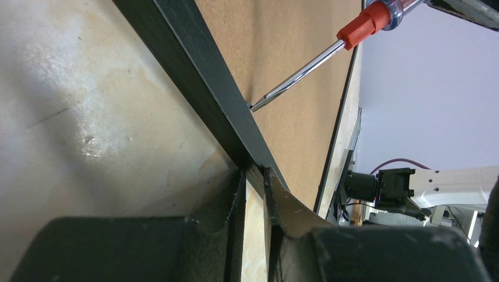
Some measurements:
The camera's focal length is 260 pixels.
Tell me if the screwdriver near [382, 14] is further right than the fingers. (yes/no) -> yes
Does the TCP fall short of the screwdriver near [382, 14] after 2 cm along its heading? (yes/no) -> yes
